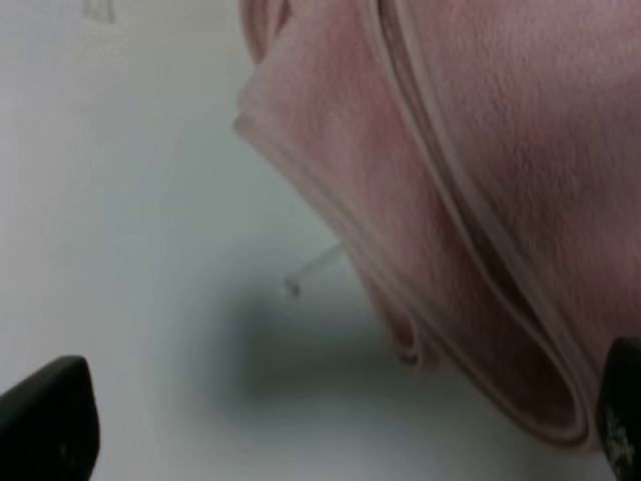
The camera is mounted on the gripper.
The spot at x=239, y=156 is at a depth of 187 millimetres.
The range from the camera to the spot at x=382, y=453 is 192 millimetres.
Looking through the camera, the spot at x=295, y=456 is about 200 millimetres away.
